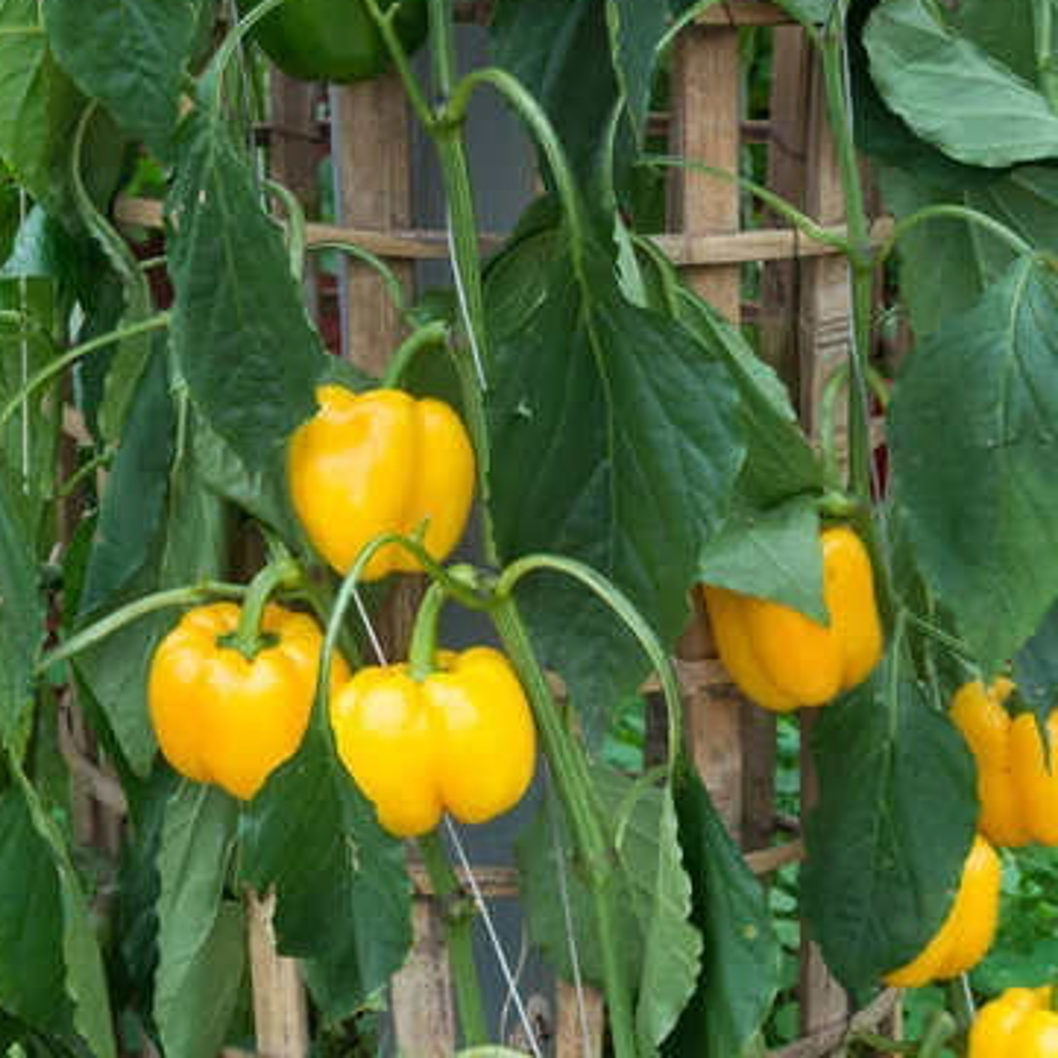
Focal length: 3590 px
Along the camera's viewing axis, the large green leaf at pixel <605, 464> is 147 cm out.
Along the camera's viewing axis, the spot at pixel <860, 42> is 159 cm out.
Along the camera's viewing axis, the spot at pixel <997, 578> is 150 cm out.
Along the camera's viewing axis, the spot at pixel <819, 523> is 159 cm out.
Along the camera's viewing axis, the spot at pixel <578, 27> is 150 cm out.
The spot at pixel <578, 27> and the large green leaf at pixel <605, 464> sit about 19 cm from each other.
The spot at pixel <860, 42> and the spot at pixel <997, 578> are 26 cm apart.
